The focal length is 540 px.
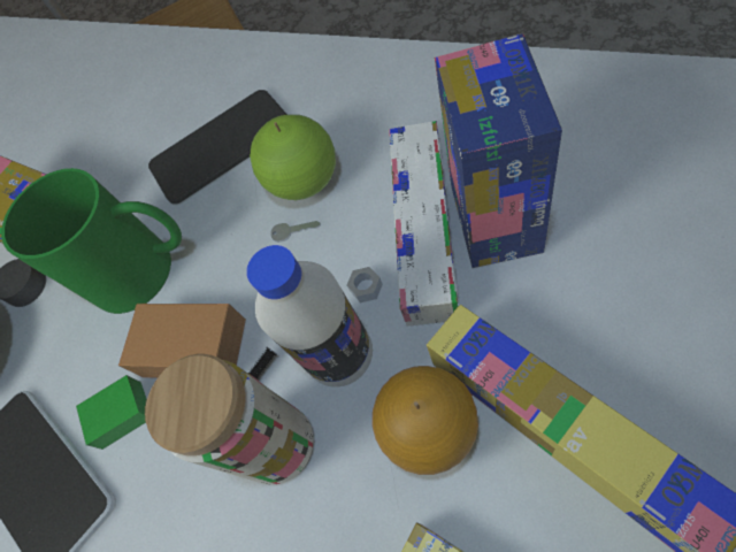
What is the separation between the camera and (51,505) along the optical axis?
432 millimetres

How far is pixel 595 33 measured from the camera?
1743 millimetres

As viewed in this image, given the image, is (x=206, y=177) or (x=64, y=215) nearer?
(x=64, y=215)

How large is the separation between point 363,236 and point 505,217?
0.146m

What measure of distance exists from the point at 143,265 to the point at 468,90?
32.3cm

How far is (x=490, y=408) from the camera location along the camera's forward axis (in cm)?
39.9

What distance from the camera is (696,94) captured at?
487 millimetres

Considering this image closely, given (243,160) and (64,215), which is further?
(243,160)

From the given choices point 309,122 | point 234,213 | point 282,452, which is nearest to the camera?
point 282,452

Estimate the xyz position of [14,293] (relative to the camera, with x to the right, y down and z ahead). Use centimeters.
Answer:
(-34.7, 1.8, 52.6)

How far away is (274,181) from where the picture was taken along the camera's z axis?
1.579 feet

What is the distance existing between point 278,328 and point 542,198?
0.203m

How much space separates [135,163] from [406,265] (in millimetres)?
363

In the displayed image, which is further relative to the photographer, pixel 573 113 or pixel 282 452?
pixel 573 113

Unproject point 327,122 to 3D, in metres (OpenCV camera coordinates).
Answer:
(-0.043, -0.163, 0.570)

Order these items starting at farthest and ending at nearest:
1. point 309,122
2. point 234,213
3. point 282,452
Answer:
point 234,213
point 309,122
point 282,452

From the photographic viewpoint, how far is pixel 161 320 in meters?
0.456

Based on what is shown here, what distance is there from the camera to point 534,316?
0.426 m

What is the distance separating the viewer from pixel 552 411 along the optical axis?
34.4 centimetres

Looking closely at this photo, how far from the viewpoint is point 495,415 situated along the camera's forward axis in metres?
0.398

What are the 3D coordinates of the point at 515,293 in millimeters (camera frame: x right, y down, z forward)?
(121, 15, 438)

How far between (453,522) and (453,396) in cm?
9.5

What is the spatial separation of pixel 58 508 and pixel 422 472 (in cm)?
30.0
